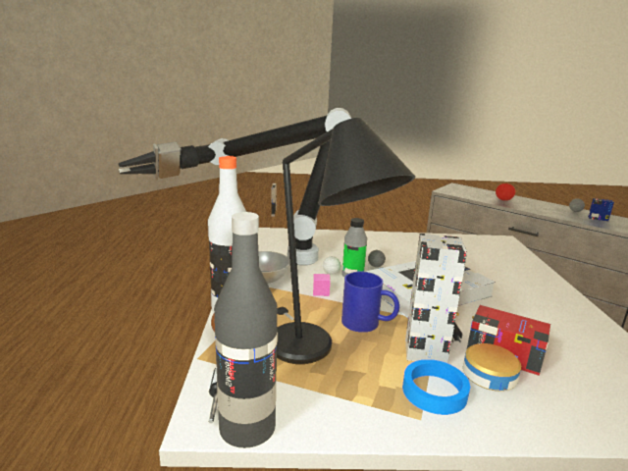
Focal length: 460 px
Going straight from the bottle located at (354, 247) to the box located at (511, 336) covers thirty-eight centimetres.
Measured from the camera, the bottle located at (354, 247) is one hundred two centimetres away.
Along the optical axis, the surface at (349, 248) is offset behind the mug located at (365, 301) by twenty centimetres.
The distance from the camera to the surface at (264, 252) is one hundred seven centimetres.
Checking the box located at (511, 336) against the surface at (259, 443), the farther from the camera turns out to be the box located at (511, 336).
